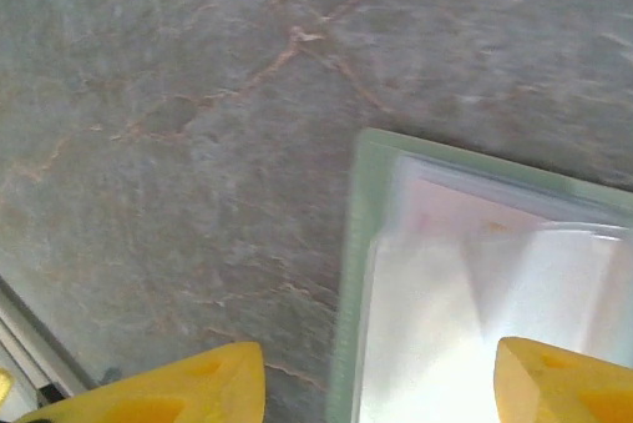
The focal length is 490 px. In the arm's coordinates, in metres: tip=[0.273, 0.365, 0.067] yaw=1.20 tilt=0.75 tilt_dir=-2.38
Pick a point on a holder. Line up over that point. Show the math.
Holder: at (360, 256)
Going straight down, the gripper lands at: (493, 286)
Offset right in the picture ≈ -0.046 m
Offset up in the picture ≈ -0.001 m
Picture right, in the arm's axes = (cos(yaw), sin(yaw)) = (cos(1.20), sin(1.20)) = (0.362, 0.932)
Picture up, in the arm's axes = (-sin(yaw), cos(yaw)) = (-0.932, 0.362)
Move = offset right * picture right + offset up * picture up = -0.046 * (0.362, 0.932) + (-0.001) * (-0.932, 0.362) = (-0.016, -0.043) m
New position = tip + move = (0.273, 0.365) + (-0.016, -0.043) = (0.257, 0.322) m
Length of the move = sqrt((-0.016)^2 + (-0.043)^2) = 0.046 m
Lined up before moving (within 0.02 m)? 0.046 >= 0.02, so no
